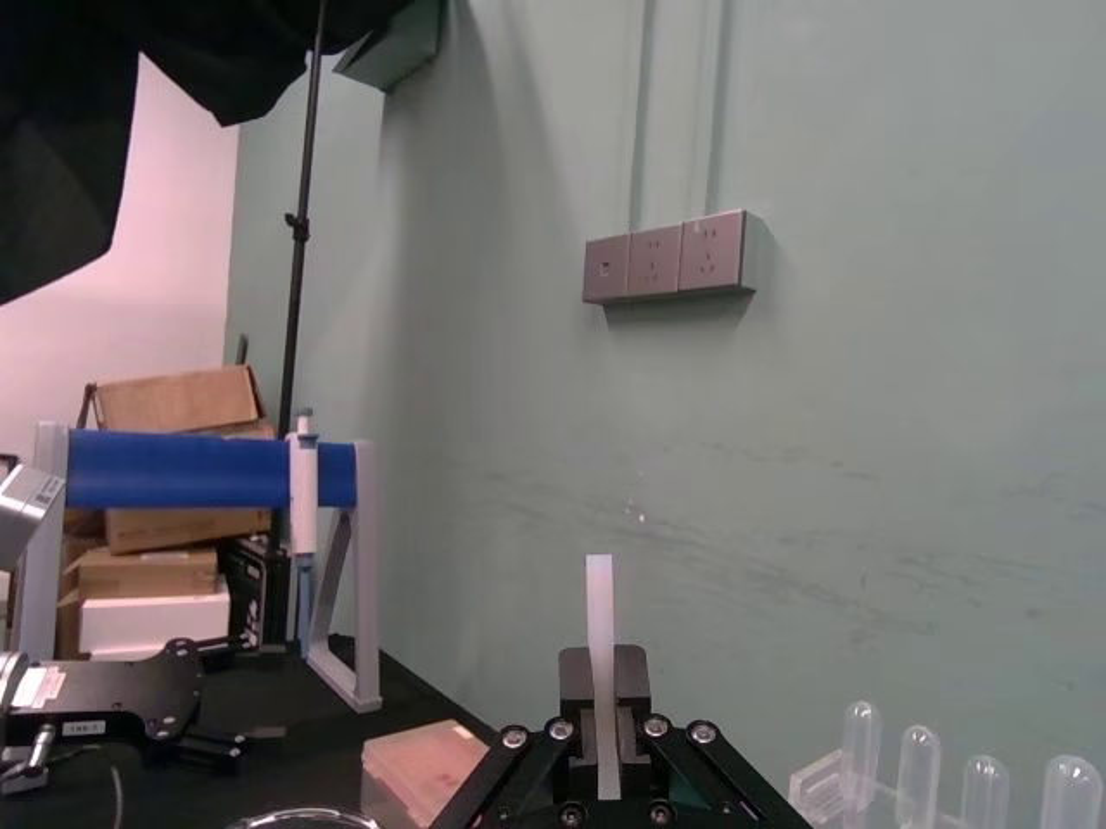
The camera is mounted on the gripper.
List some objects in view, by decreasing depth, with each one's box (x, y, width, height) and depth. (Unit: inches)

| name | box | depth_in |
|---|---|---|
| cardboard box | [88, 366, 187, 188] | 68.3 |
| cardboard box | [67, 547, 151, 52] | 62.7 |
| white box | [79, 579, 151, 74] | 60.8 |
| black cloth | [0, 0, 411, 304] | 43.6 |
| clear test tube rack | [788, 701, 315, 128] | 10.9 |
| clear test tube | [840, 701, 41, 111] | 10.6 |
| clear test tube | [895, 725, 45, 104] | 9.9 |
| clear test tube | [961, 755, 48, 74] | 9.1 |

